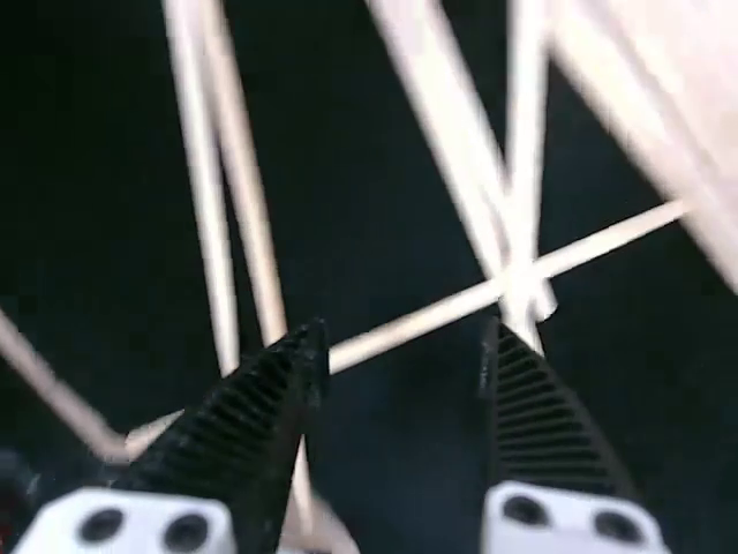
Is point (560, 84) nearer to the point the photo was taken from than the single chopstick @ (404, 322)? yes
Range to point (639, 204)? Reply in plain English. Estimated at 146 millimeters.
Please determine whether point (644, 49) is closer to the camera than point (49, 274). yes
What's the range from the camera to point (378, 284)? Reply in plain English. Roughly 157 millimeters.
